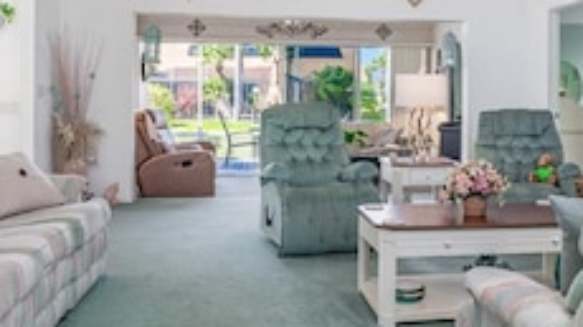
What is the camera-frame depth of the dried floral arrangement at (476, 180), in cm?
387.7
